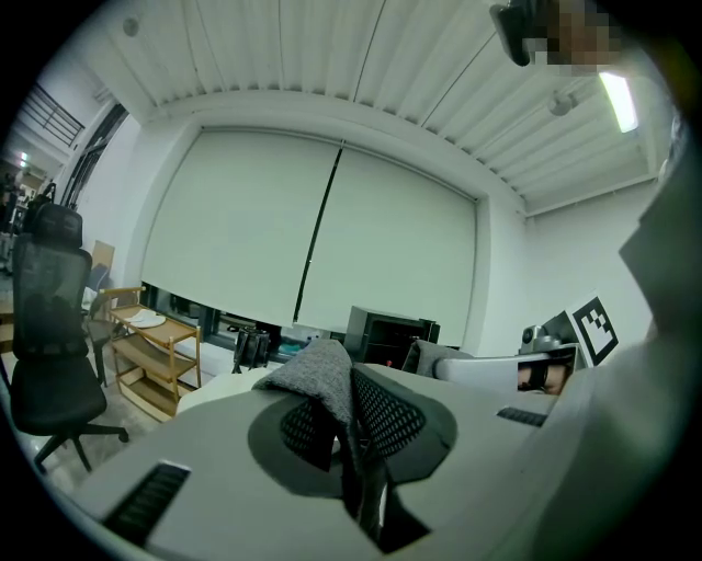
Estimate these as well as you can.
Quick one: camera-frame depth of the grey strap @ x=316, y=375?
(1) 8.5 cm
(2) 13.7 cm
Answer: 1
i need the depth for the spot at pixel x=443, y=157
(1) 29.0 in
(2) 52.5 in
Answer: 2
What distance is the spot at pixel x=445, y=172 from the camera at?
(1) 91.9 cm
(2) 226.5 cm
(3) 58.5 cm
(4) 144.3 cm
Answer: 4
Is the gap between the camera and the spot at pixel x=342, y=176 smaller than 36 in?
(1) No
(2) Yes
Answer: 1
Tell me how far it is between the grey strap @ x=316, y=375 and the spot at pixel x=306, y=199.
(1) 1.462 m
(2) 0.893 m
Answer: 1
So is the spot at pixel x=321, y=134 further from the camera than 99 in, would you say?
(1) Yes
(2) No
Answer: 2
